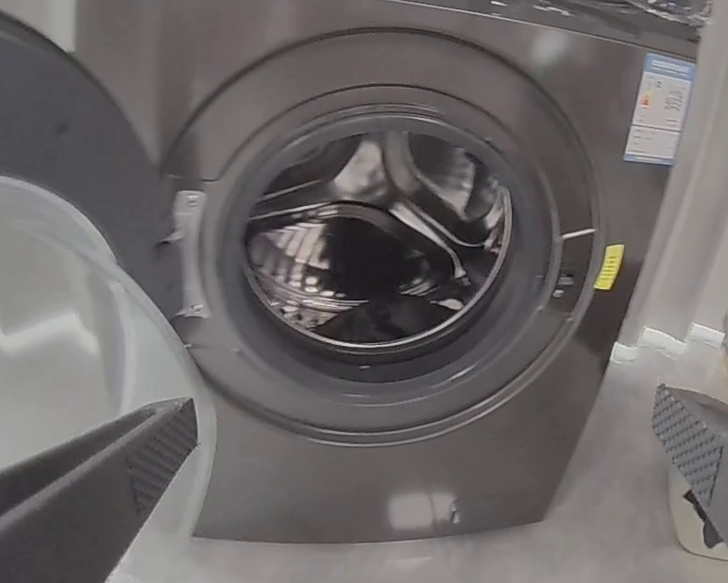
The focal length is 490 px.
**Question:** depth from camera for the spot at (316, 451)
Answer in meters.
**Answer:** 0.592 m.

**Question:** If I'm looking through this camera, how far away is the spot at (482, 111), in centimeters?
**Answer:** 40.4 cm.

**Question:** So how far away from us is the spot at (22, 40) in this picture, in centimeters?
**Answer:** 20.4 cm.

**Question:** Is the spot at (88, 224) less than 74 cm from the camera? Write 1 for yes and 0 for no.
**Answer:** 1

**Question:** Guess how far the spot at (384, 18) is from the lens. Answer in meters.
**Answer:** 0.345 m.

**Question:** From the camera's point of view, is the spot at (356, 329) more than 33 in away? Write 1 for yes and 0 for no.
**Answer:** 0

